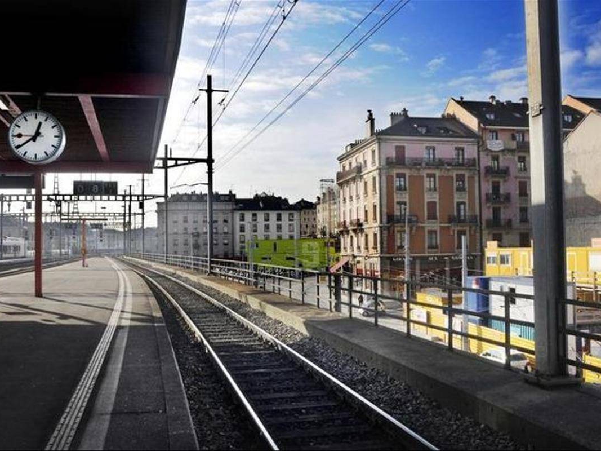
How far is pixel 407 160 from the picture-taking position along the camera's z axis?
15.3 metres

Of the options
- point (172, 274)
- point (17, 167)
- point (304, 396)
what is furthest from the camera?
point (172, 274)

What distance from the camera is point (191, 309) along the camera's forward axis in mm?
17658

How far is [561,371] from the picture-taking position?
19.2ft

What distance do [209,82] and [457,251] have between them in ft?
61.7

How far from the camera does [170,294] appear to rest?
908 inches

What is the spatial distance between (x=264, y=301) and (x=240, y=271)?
8.17m

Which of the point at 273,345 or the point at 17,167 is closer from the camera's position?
the point at 273,345

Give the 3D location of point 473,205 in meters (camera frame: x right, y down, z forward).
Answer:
(4.85, -0.56, 15.47)

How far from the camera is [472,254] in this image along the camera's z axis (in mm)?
18623

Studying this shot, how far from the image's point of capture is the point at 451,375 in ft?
21.6

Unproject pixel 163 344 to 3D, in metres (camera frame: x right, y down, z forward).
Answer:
(-2.57, 2.24, 10.30)

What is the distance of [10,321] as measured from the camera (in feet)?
43.4

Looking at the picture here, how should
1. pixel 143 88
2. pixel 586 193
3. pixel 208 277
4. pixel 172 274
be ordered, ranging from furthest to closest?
pixel 172 274, pixel 208 277, pixel 143 88, pixel 586 193

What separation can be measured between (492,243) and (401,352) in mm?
8229

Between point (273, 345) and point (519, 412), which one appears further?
point (273, 345)

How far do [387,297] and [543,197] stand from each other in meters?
4.11

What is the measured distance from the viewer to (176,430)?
5416mm

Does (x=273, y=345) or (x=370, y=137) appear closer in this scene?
(x=273, y=345)

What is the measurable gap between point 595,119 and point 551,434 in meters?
2.59

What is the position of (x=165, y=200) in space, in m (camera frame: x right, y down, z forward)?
(-11.88, -2.21, 48.36)

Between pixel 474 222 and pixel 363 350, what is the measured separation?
8.61m

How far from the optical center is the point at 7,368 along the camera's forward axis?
26.8 feet
